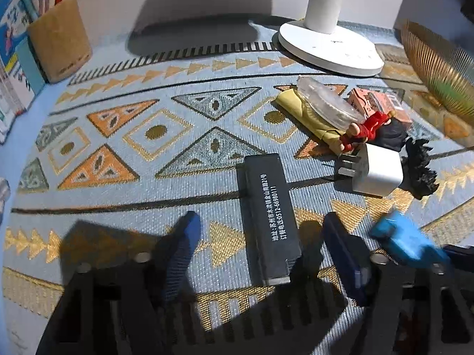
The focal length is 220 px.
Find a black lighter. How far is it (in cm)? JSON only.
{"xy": [268, 216], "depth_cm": 11.9}
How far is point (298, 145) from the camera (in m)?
0.163
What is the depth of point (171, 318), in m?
0.086
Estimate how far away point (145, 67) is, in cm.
22.1
